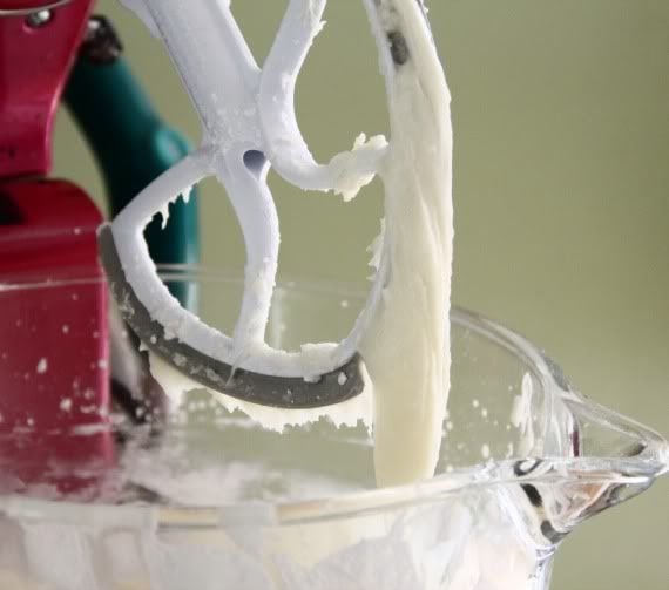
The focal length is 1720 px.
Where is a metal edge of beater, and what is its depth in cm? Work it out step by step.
Pixel: (215, 367)
Endpoints: (112, 295), (339, 402)
Size in the image = sqrt((339 - 112)**2 + (402 - 295)**2) = 251 px
Physical size ~ 9.0 cm
Distance = focal length * physical size / size in the image = 1720 * 9.0 / 251 = 61.7 cm
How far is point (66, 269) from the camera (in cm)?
70.0
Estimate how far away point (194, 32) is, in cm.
57.5
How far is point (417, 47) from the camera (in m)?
0.548
